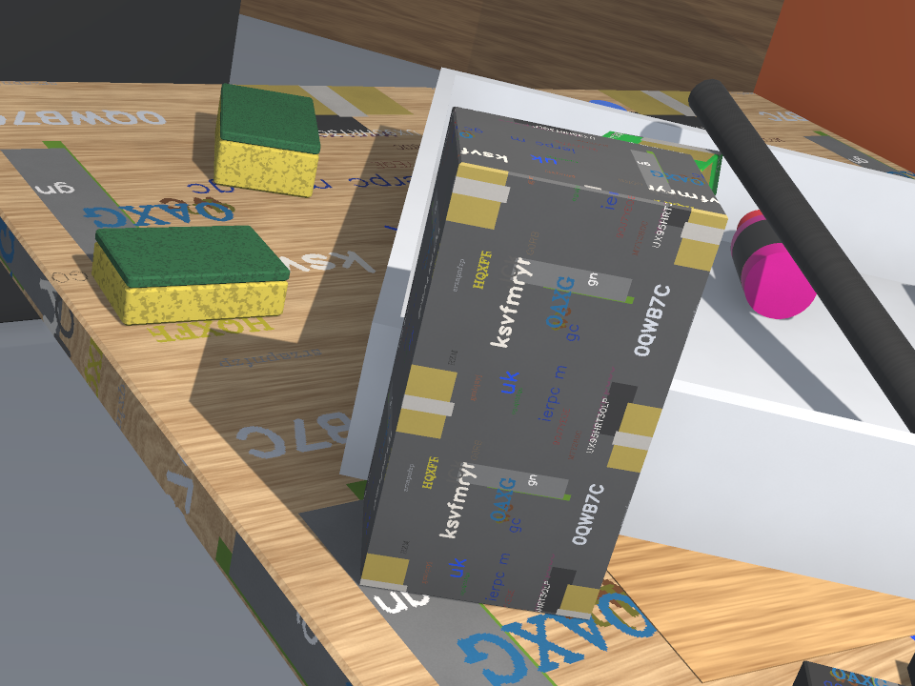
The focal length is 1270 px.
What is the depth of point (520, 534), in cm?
47.5
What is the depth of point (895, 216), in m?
0.887
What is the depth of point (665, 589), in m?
0.524
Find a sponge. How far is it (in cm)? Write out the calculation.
Position in the image: (188, 273)
Edge pixels: (93, 277), (289, 273)
Size in pixels = √((289 - 93)² + (277 - 273)²) = 196 px
True size ≈ 9.8 cm
Depth = focal length · true size / size in pixels = 1270 · 9.8 / 196 = 63.5 cm
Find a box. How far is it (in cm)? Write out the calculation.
Position in the image: (533, 362)
Edge pixels: (489, 604), (596, 135)
Size in pixels = √((596 - 489)² + (604 - 135)²) = 481 px
True size ≈ 18.2 cm
Depth = focal length · true size / size in pixels = 1270 · 18.2 / 481 = 48.1 cm
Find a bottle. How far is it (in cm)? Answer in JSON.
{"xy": [768, 270], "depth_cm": 78.2}
